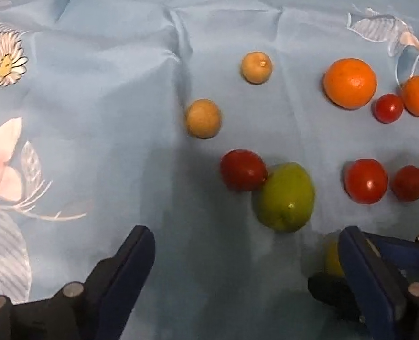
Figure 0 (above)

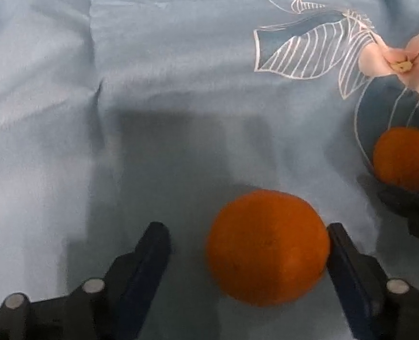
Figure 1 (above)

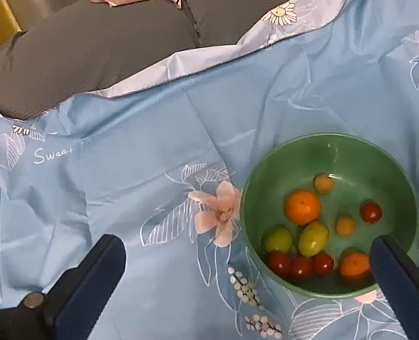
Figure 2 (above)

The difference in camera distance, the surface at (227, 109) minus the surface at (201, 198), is 5 in.
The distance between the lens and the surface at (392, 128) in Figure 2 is 16 in.
